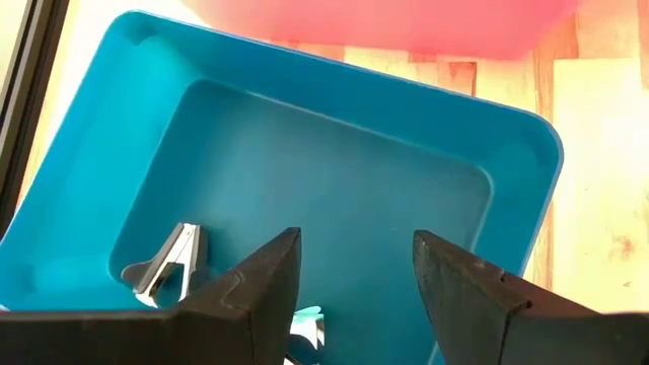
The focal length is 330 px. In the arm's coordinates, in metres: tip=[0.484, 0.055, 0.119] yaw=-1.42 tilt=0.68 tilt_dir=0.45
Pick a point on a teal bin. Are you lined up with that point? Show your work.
Teal bin: pixel (507, 203)
Spot straight below the gripper: (380, 261)
Offset right in the picture ~ 0.069 m
Offset up in the picture ~ 0.026 m
Picture right, in the arm's axes = (cos(yaw), sin(yaw)) = (cos(-1.42), sin(-1.42)) = (0.150, -0.989)
Picture up, in the arm's axes = (-sin(yaw), cos(yaw)) = (0.989, 0.150)
Move = offset right * picture right + offset up * picture up = 0.069 * (0.150, -0.989) + 0.026 * (0.989, 0.150) = (0.036, -0.064) m
Target = tip + move = (0.484, 0.055) + (0.036, -0.064) = (0.520, -0.009) m
Length of the move = sqrt(0.036**2 + (-0.064)**2) = 0.073 m
Lined up (within 0.02 m)? 0.073 >= 0.02, so no
